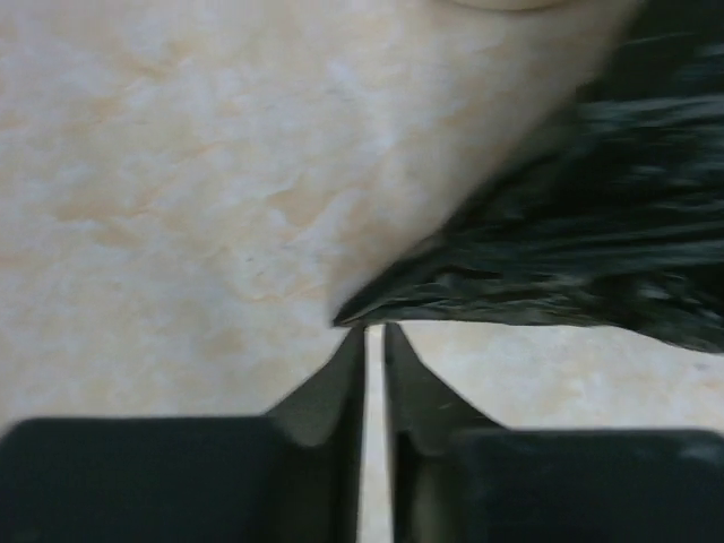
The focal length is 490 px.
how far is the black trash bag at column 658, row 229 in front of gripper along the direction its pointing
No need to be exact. I'd say 7 centimetres.
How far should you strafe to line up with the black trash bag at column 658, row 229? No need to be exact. 13 centimetres right, more or less.
